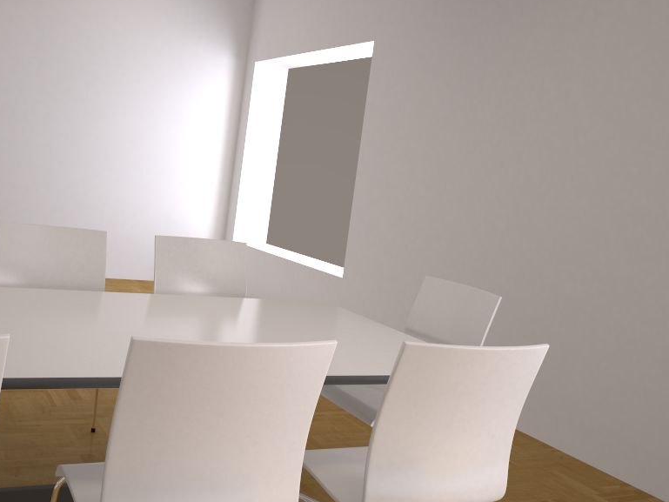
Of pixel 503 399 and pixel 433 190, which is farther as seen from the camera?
pixel 433 190

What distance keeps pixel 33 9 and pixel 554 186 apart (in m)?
5.32

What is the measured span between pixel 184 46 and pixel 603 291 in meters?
5.41

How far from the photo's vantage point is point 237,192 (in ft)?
27.2

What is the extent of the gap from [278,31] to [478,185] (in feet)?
11.7

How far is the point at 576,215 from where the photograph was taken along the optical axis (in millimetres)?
4288

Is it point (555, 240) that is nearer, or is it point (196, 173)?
point (555, 240)

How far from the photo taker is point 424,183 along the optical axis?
5469 millimetres

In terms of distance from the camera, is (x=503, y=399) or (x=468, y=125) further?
(x=468, y=125)

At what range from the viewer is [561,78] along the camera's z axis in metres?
4.44

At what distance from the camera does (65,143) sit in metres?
7.50

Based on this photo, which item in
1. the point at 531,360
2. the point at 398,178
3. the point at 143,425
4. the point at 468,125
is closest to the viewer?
the point at 143,425

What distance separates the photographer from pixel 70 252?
11.2 feet

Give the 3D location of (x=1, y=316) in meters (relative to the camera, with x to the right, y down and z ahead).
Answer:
(-1.06, 0.21, 2.42)

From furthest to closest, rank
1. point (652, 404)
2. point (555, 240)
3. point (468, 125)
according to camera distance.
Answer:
point (468, 125), point (555, 240), point (652, 404)

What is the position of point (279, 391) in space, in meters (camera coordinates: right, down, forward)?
(-0.12, 0.31, 1.71)

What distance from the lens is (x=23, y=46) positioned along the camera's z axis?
718 cm

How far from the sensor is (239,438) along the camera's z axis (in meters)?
1.71

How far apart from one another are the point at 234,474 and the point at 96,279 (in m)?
1.93

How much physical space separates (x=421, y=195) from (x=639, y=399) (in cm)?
215

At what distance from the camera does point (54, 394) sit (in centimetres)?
399

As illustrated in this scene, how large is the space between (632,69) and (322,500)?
2.66m

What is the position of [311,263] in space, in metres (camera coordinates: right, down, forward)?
(-0.22, 0.11, 7.11)
